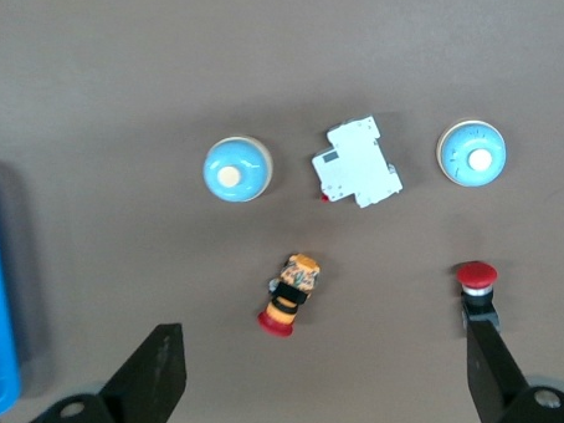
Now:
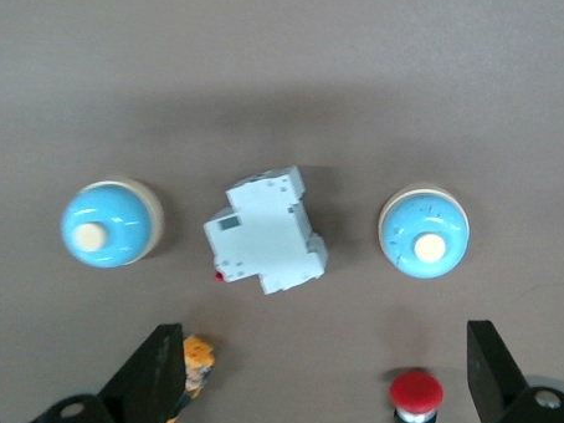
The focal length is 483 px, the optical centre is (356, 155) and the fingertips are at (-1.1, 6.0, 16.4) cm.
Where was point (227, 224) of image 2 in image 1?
[329, 158]
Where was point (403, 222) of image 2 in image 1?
[457, 145]
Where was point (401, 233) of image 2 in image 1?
[458, 151]
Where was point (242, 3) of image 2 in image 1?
out of view
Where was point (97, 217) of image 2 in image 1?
[231, 162]
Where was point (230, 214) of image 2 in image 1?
[330, 150]
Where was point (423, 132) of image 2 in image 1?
[464, 79]
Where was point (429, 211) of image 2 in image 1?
[476, 135]
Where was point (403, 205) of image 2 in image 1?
[456, 133]
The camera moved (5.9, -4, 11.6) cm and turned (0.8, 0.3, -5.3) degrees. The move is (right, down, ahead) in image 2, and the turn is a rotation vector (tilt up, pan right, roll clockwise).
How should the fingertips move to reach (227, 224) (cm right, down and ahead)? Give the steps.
In image 1: (329, 158)
Lens distortion: small
With the camera's turn undone = (329, 158) rotated by (-0.8, -0.3, 5.3) degrees = (326, 162)
Parallax in x = 326 − 227 = 99 px
Pixels from centre = 326 − 356 = -30 px
Depth = (focal length × move right − pixels from centre × move ahead) / parallax = (483 × 5.9 − (-30) × 11.6) / 99 = (2849.7 − (-348)) / 99 = 3197.7 / 99 = 32.3 cm
Right of the camera = (x − centre x) × depth / focal length = (227 − 356) × 32.3 / 483 = -8.6 cm
Down from the camera = (y − centre y) × depth / focal length = (224 − 155) × 32.3 / 483 = 4.6 cm
From the fingertips = (right, down, depth) − fingertips = (-8.6, 4.6, 32.3) − (-1.1, 6.0, 16.4) = (-7.5, -1.4, 15.9) cm
Is that point where the fingertips would close? no
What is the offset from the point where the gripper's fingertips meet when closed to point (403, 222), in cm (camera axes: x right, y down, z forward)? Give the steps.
In image 1: (457, 145)
Lens distortion: small
With the camera's turn undone = (457, 145) rotated by (-0.8, -0.3, 5.3) degrees = (455, 161)
Parallax in y = 161 − 222 = -61 px
Pixels from centre = 161 − 155 = 6 px
Depth = (focal length × move down − pixels from centre × move ahead) / parallax = (483 × (-4) − 6 × 11.6) / (-61) = (-1932 − 69.6) / (-61) = -2001.6 / (-61) = 32.8 cm
Right of the camera = (x − centre x) × depth / focal length = (403 − 356) × 32.8 / 483 = 3.2 cm
Down from the camera = (y − centre y) × depth / focal length = (222 − 155) × 32.8 / 483 = 4.5 cm
From the fingertips = (right, down, depth) − fingertips = (3.2, 4.5, 32.8) − (-1.1, 6.0, 16.4) = (4.3, -1.5, 16.4) cm
Is that point where the fingertips would close? no
